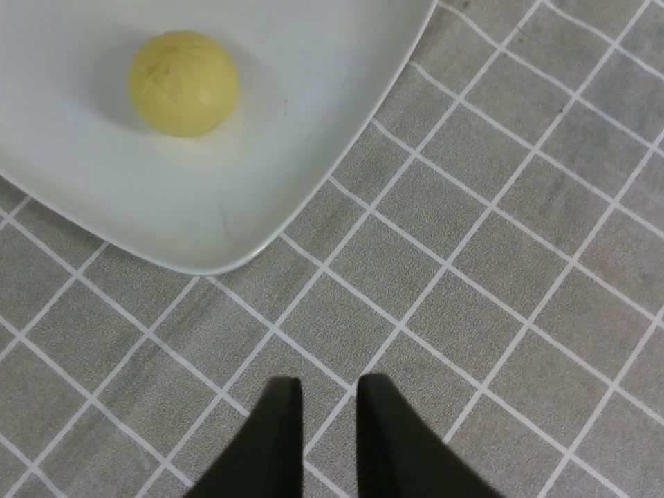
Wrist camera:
1. So how far away from us is point (72, 171) in this picture? No need to be exact.
Around 327 mm.
2. Along the viewing direction, how far away is point (662, 303)? No need to be exact.
Around 325 mm.
3. Tell me the distance between the camera and point (413, 311). No need to be exact.
Around 319 mm.
4. Tell me the distance between the camera and point (133, 167). No need to be exact.
Around 329 mm.
5. Is point (586, 124) at less than 500 mm from the camera? Reply YES or NO.
YES.
